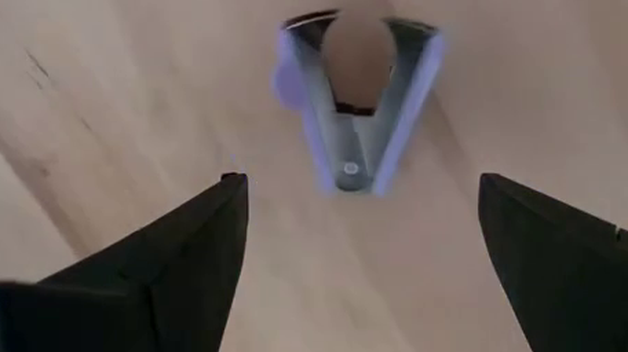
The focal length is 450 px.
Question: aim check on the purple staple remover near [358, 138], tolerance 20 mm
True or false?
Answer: true

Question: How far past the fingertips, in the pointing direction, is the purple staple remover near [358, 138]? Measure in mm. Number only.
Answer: 21

